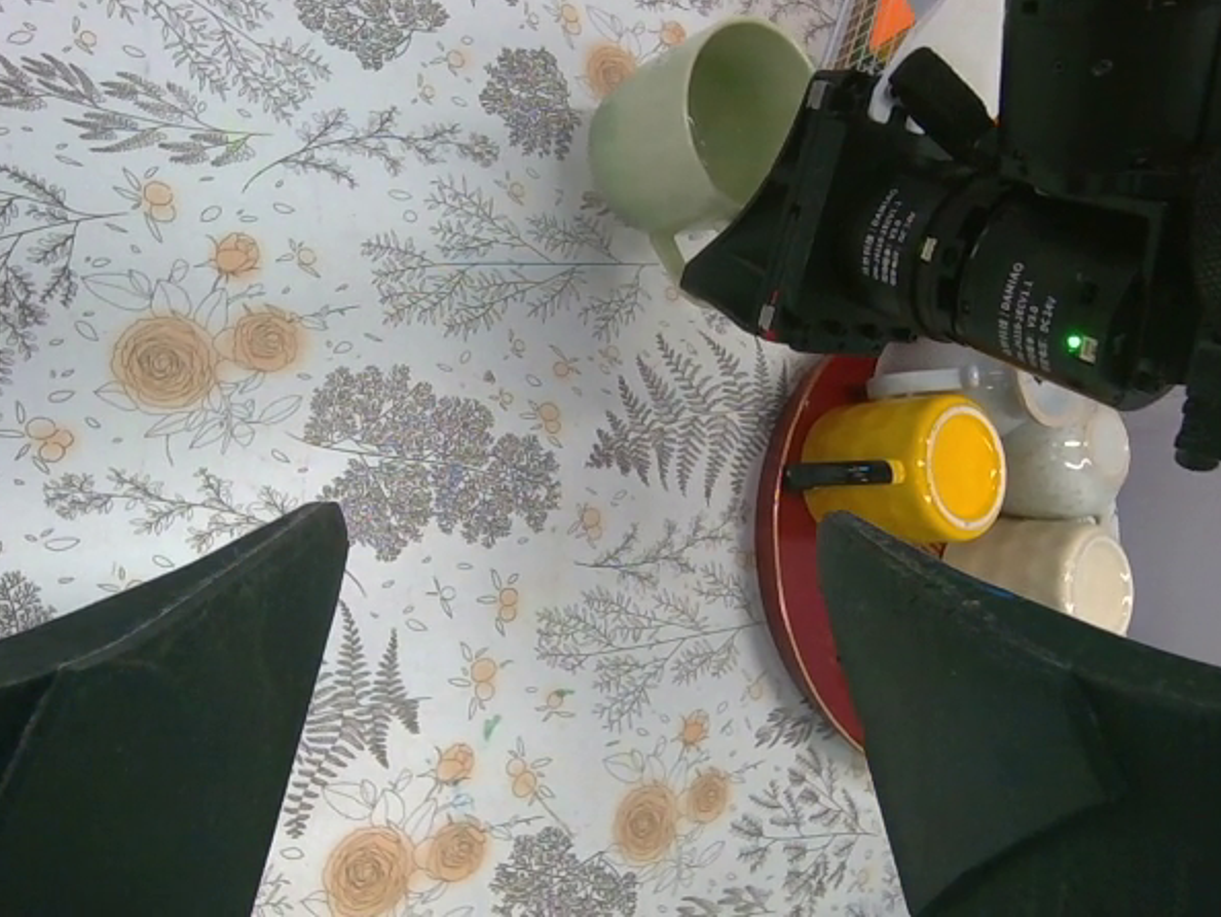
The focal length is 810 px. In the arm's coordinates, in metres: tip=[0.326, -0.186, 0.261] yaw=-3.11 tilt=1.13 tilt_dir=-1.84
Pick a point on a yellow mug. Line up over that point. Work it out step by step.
Yellow mug: at (938, 494)
Where the gripper would land: (292, 549)
Gap right in the picture: about 0.309 m
Gap up in the picture: about 0.033 m
Picture right, in the arm's axes = (cos(yaw), sin(yaw)) = (cos(-3.11), sin(-3.11)) = (-1.000, -0.032)
Picture up, in the arm's axes = (-sin(yaw), cos(yaw)) = (0.032, -1.000)
Move = gap right * picture right + gap up * picture up = 0.309 * (-1.000, -0.032) + 0.033 * (0.032, -1.000) = (-0.308, -0.043) m
Goal = tip + move = (0.326, -0.186) + (-0.308, -0.043) = (0.018, -0.229) m
Length of the move = sqrt((-0.308)^2 + (-0.043)^2) = 0.311 m
Lined up to begin with (within 0.02 m)? 0.311 >= 0.02, so no
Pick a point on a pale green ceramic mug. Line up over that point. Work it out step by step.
Pale green ceramic mug: at (687, 140)
Where the gripper would land: (292, 549)
Gap right in the picture: about 0.126 m
Gap up in the picture: about 0.173 m
Picture right, in the arm's axes = (cos(yaw), sin(yaw)) = (cos(-3.11), sin(-3.11)) = (-1.000, -0.032)
Picture up, in the arm's axes = (-sin(yaw), cos(yaw)) = (0.032, -1.000)
Move = gap right * picture right + gap up * picture up = 0.126 * (-1.000, -0.032) + 0.173 * (0.032, -1.000) = (-0.120, -0.177) m
Goal = tip + move = (0.326, -0.186) + (-0.120, -0.177) = (0.206, -0.363) m
Length of the move = sqrt((-0.120)^2 + (-0.177)^2) = 0.214 m
Lined up to begin with (within 0.02 m)? 0.214 >= 0.02, so no
